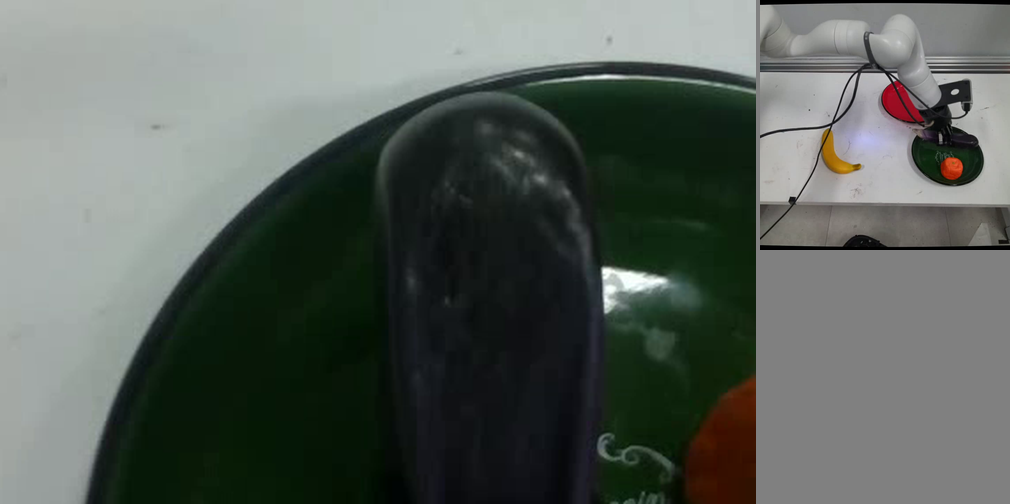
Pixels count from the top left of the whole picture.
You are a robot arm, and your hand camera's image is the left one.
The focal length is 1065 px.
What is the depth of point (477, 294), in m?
0.15
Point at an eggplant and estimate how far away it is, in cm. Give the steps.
Location: (497, 391)
Endpoints: (393, 392), (599, 375)
Size in the image = √((599 − 393)² + (392 − 375)²) = 207 px
Physical size ≈ 3.0 cm
Distance from the camera = focal length × physical size / size in the image = 1065 × 3.0 / 207 = 15.4 cm
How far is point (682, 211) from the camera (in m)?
0.25
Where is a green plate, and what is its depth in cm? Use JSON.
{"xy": [249, 427], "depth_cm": 24.4}
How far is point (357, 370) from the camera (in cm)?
25.1
